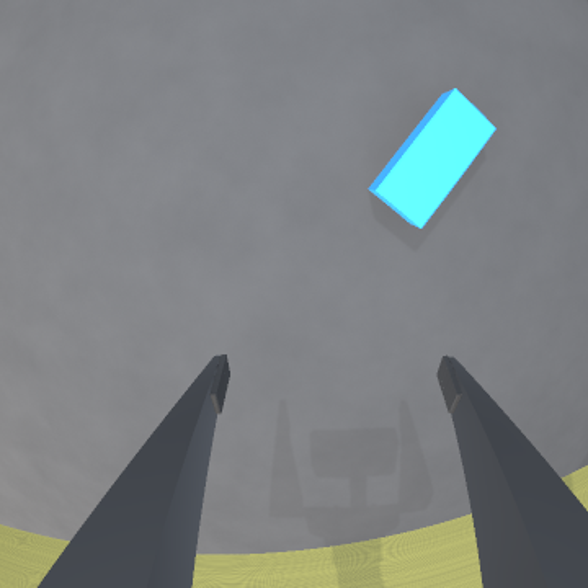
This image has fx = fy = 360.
Looking down the gripper's axis, how far ahead of the tips is the spot at (x=299, y=74) (inches)? Leave out the unit.
5.3
Is the block less than 8 in from the gripper's fingertips? Write 1 for yes and 0 for no.
1
Quick sanity check: is the spot at (x=481, y=59) closer than 4 in to the end effector tips? Write 1 for yes and 0 for no.
0
What's the camera depth reading for the spot at (x=342, y=360) (inches)? Leave out the unit.
10.0
Sideways, where's the spot at (x=342, y=360) compared to the fingertips (inches)?
right by 0.5
